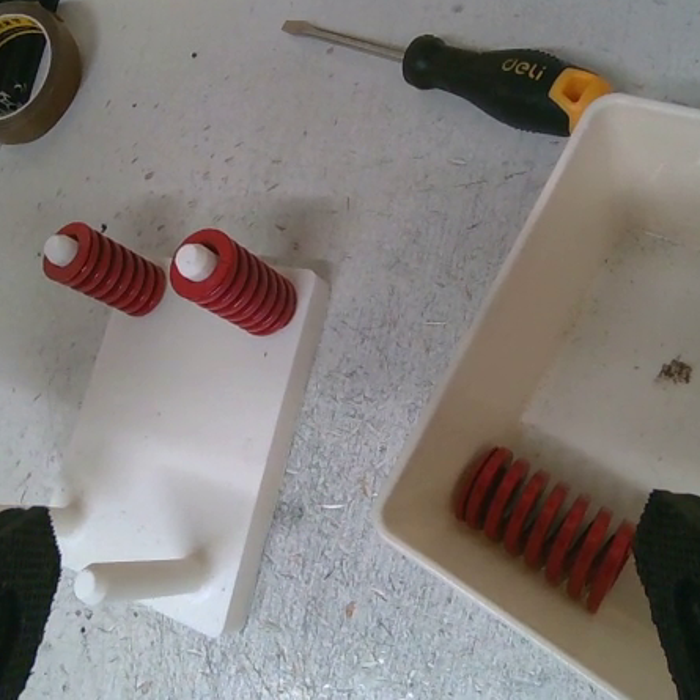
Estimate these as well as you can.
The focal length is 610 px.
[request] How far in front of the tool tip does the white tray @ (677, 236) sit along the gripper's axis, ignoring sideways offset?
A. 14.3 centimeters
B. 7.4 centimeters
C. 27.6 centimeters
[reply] A
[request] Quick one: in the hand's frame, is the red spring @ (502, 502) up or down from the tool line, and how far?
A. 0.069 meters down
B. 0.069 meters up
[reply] A
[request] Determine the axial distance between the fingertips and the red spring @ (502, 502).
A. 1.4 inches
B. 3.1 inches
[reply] B
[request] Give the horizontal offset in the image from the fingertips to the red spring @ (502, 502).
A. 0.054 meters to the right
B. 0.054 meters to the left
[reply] A
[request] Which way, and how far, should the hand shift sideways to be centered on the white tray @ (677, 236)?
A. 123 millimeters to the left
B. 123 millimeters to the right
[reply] B
